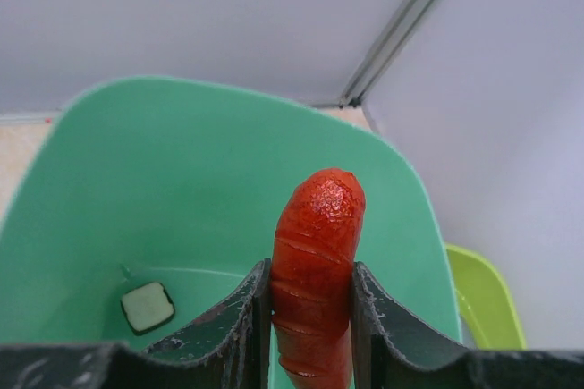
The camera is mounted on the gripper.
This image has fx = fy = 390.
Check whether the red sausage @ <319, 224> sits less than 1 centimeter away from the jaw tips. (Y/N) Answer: N
